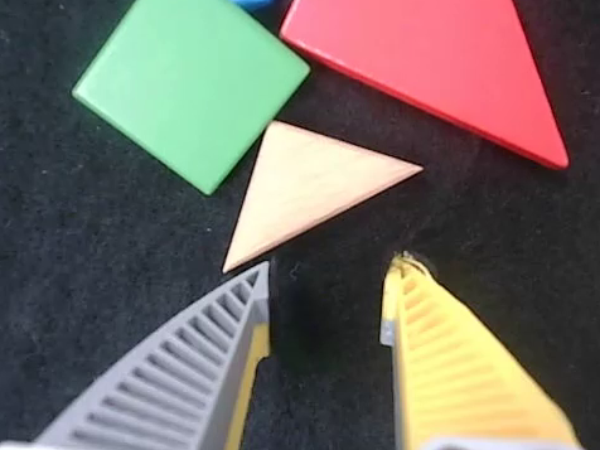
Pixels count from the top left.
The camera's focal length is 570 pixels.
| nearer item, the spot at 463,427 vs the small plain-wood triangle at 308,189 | spot at 463,427 |
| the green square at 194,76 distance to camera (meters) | 0.12 |
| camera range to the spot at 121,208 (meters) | 0.13 |
